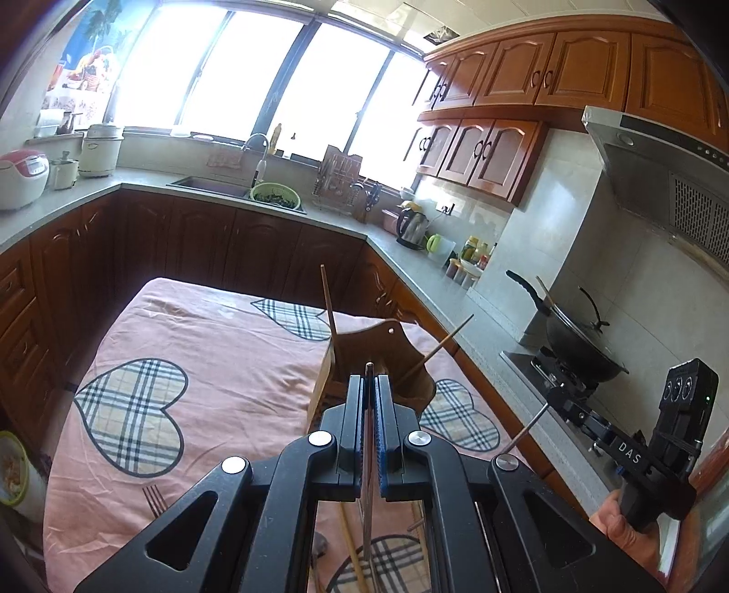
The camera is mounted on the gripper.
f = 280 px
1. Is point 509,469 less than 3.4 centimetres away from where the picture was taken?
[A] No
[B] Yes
[A] No
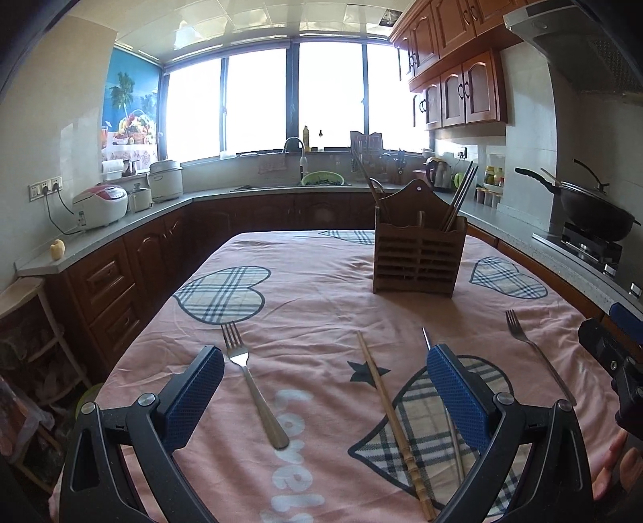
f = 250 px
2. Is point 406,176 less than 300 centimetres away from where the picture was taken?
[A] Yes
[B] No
[A] Yes
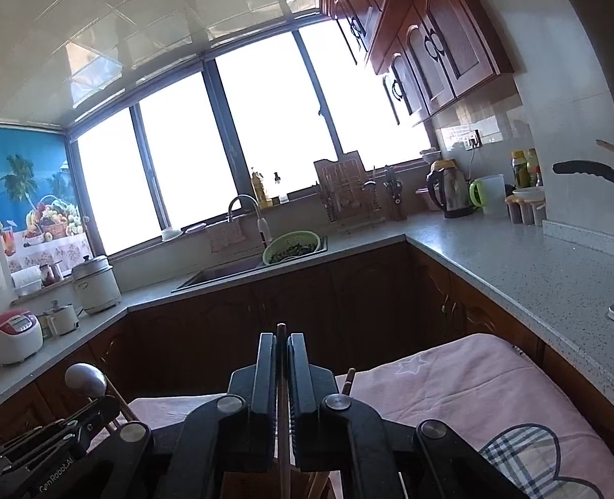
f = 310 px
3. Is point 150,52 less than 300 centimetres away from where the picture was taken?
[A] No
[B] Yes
[B] Yes
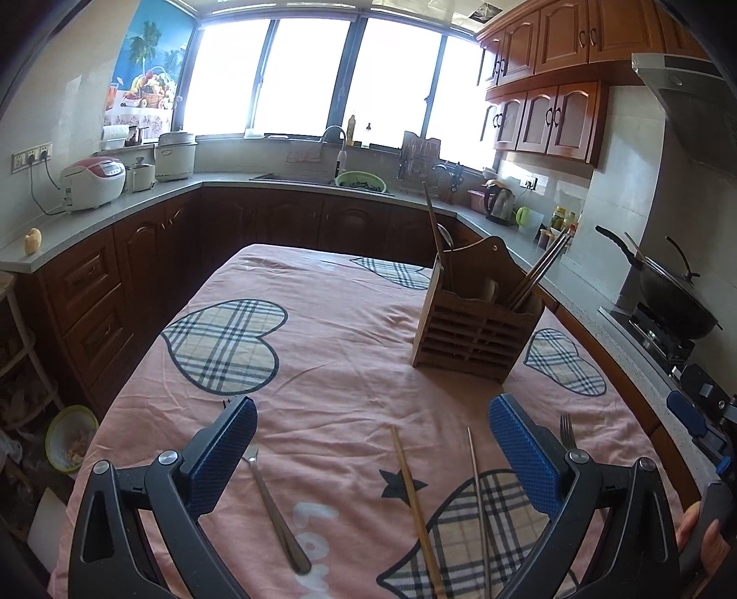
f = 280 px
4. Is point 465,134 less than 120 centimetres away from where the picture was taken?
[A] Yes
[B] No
[B] No
